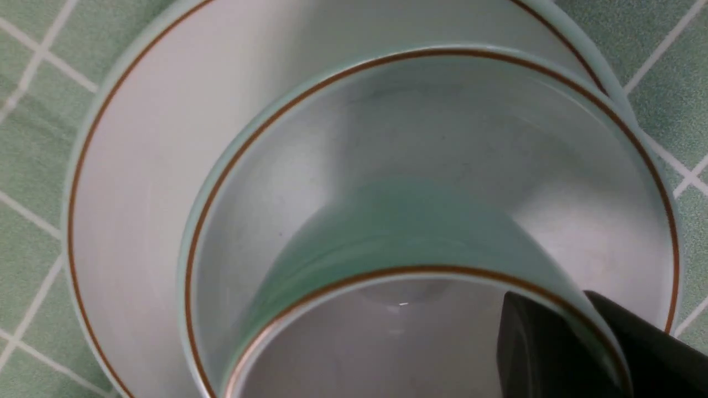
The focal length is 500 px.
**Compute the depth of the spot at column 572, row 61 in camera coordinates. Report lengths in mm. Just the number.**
150

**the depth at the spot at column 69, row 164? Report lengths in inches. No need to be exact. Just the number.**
6

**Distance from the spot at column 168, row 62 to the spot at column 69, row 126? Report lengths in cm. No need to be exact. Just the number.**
4

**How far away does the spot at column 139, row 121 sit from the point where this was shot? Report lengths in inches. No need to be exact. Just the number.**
6

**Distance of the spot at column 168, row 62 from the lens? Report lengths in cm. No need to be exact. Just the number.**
14

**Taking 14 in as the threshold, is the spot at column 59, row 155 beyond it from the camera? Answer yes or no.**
No.

